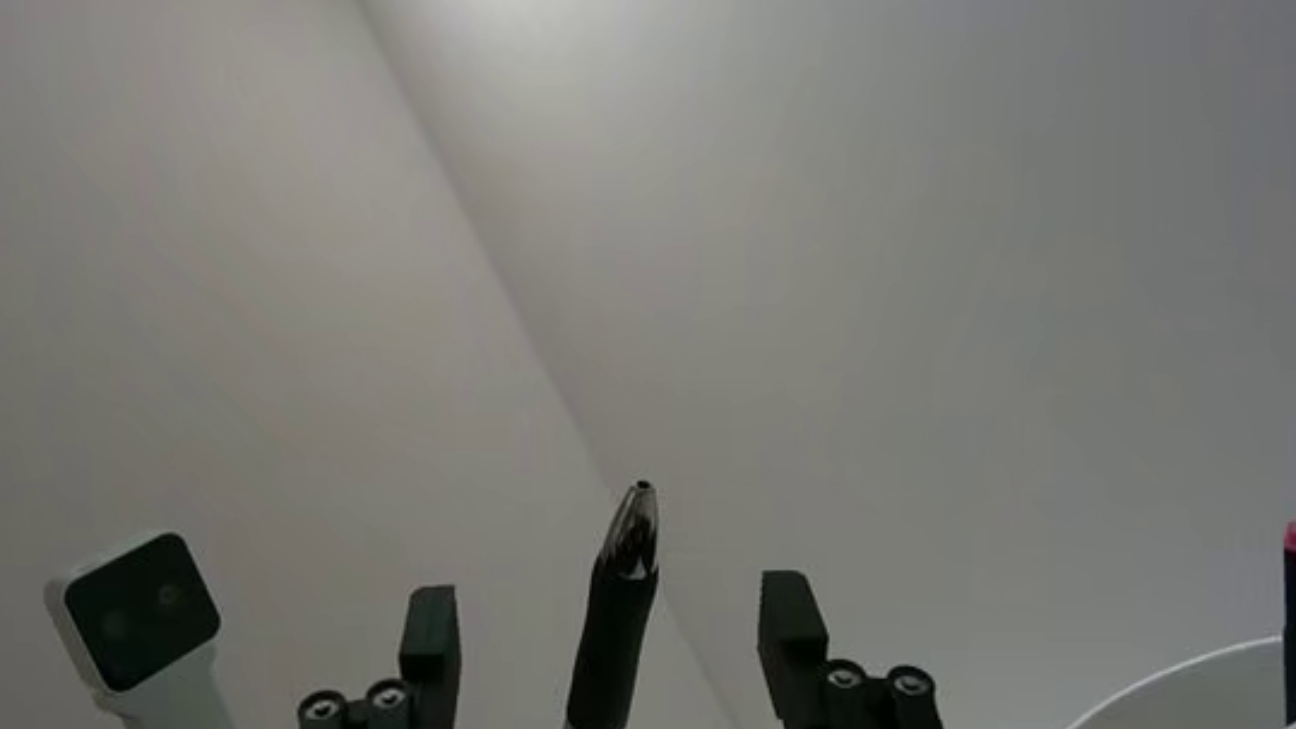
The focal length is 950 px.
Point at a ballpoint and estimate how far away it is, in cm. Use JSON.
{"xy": [607, 682], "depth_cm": 17.4}
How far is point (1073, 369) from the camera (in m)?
0.496
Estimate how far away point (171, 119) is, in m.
0.777
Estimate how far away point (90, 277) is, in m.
0.703
